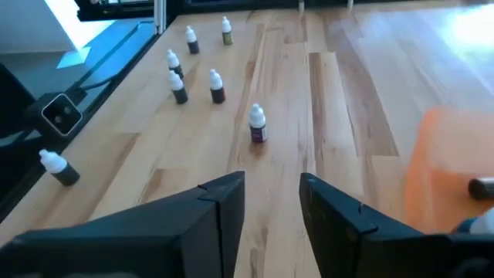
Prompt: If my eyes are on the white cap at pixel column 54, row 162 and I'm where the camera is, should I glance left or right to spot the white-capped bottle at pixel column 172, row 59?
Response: Right

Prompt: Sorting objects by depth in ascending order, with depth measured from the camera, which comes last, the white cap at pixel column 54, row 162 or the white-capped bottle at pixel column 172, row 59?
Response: The white-capped bottle

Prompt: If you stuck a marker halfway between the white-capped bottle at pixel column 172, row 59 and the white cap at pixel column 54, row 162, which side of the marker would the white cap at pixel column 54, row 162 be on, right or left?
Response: Left

